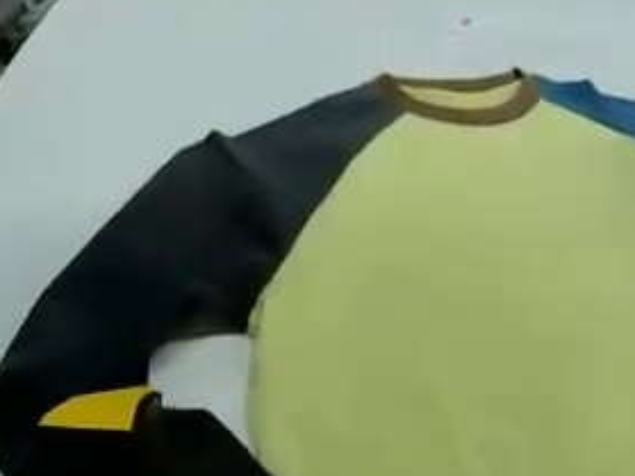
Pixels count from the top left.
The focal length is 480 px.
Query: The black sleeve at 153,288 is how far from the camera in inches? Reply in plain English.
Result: I'd say 8.8 inches.
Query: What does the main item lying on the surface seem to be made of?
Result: Soft fabric
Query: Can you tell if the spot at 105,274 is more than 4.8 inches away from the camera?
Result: Yes.
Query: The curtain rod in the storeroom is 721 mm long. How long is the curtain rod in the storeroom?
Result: The curtain rod in the storeroom is 721 mm long.
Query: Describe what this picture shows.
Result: A long-sleeved top with a yellow-green body, a brown collar, one black sleeve and one blue sleeve lies spread out on a white surface, with a dark gripper with a yellow part at the lower left.
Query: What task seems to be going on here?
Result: Handling or folding clothing
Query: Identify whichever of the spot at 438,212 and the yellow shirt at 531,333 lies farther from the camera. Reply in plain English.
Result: The farther one is the spot at 438,212.
